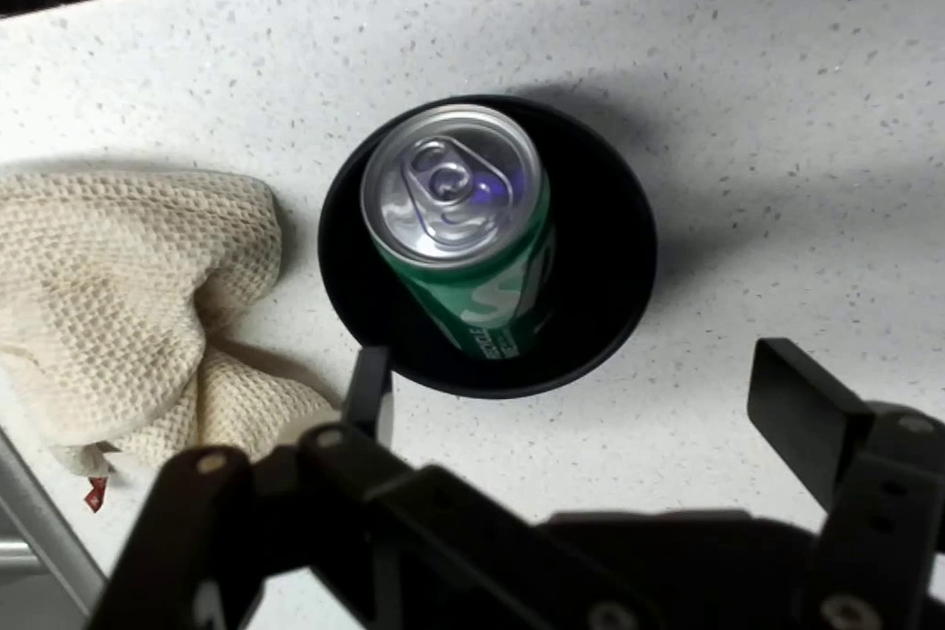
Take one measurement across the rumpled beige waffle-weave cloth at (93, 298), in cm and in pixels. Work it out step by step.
True span ≈ 12.5 cm
Edge pixels: (59, 170), (135, 458)
Span in pixels = √((135 − 59)² + (458 − 170)²) = 298 px
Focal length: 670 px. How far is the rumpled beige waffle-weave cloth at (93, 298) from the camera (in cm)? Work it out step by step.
Depth = focal length × true span ÷ span in pixels = 670 × 12.5 ÷ 298 = 28.1 cm
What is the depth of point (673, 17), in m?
0.245
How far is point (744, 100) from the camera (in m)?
0.258
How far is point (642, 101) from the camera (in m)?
0.262
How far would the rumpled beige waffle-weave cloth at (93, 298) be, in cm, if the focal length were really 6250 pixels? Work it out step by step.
Depth = focal length × true span ÷ span in pixels = 6250 × 12.5 ÷ 298 = 262.2 cm
